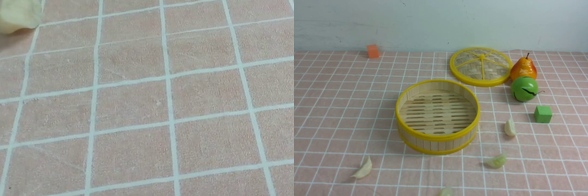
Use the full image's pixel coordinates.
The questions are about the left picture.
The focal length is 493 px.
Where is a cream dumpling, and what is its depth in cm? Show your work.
Position in the image: (17, 6)
Edge pixels: (0, 0), (42, 10)
Span in pixels = √((42 − 0)² + (10 − 0)²) = 43 px
True span ≈ 3.2 cm
Distance = focal length × true span ÷ span in pixels = 493 × 3.2 ÷ 43 = 36.7 cm
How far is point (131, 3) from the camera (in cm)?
38.9
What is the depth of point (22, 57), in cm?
35.7
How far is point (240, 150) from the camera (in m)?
0.276
